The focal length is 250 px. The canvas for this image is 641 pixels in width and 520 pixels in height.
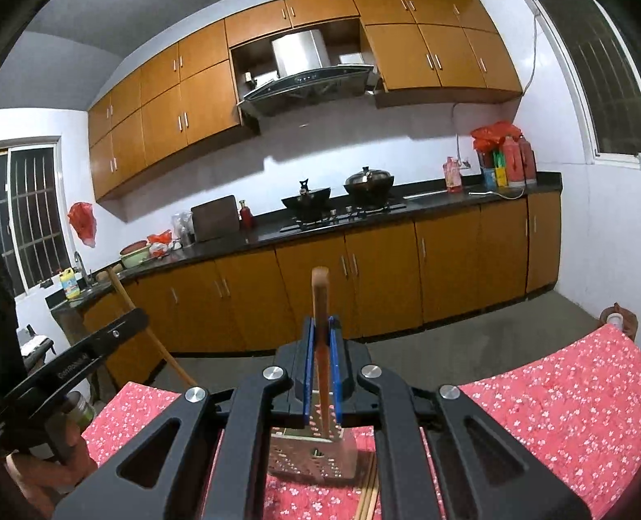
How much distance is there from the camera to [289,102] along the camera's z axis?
4.708 ft

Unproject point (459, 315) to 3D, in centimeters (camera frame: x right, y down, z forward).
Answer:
(88.9, 35.3, 141.1)

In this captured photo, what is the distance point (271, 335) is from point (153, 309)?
939 mm

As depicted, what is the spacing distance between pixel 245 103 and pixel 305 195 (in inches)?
27.57

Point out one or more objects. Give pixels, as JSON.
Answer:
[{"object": "broom handle", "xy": [161, 349]}, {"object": "small jar", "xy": [81, 411]}]

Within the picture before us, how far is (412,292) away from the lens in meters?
1.353

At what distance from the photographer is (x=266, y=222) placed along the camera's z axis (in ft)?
6.083

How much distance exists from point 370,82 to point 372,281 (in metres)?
1.277

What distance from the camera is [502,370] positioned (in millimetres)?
911

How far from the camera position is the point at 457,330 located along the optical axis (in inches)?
52.34

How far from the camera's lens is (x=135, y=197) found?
191.2cm

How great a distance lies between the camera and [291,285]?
1.388 meters

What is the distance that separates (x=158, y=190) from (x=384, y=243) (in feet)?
6.413

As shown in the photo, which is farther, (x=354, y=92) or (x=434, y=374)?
(x=354, y=92)

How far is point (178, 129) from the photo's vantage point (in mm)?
1357

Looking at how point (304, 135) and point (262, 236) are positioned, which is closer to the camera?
point (262, 236)

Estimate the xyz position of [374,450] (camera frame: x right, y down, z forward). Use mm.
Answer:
(74, 264, 271)

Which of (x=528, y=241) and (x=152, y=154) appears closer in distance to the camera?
(x=528, y=241)
